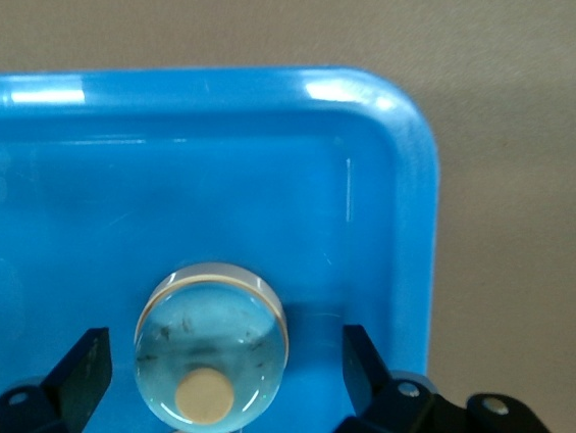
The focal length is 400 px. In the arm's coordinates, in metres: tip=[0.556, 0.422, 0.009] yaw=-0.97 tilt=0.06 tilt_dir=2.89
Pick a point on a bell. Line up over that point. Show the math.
Bell: at (213, 347)
Going straight down, the gripper lands at: (226, 333)
Error right in the image ≈ -0.001 m
Error up in the image ≈ 0.009 m, ignoring height (the point only appears below the landing spot because of the viewpoint)
Image right, in the arm's axes = (cos(yaw), sin(yaw)) = (cos(-0.97), sin(-0.97)) = (0.565, -0.825)
Image up, in the arm's axes = (-sin(yaw), cos(yaw)) = (0.825, 0.565)
Move = error right * image right + error up * image up = -0.001 * (0.565, -0.825) + 0.009 * (0.825, 0.565) = (0.007, 0.006) m
Goal = tip + move = (0.556, 0.422) + (0.007, 0.006) = (0.563, 0.428) m
Length of the move = sqrt(0.007^2 + 0.006^2) = 0.009 m
Lined up to begin with (within 0.02 m)? 0.009 < 0.02, so yes
